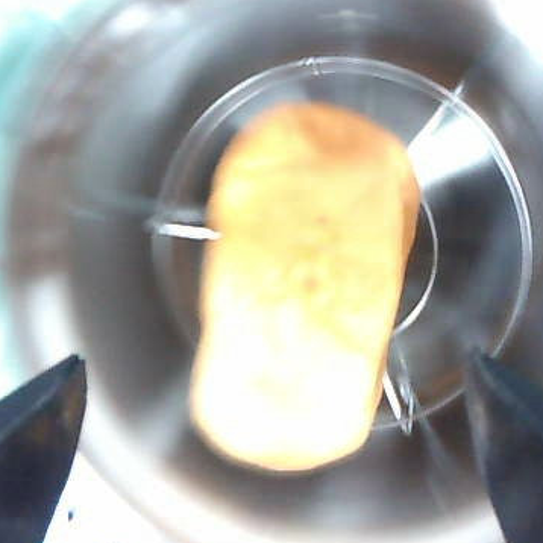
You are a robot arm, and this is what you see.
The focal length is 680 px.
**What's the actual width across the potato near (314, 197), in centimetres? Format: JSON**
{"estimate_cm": 4.7}

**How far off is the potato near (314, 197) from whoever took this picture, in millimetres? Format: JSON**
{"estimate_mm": 162}

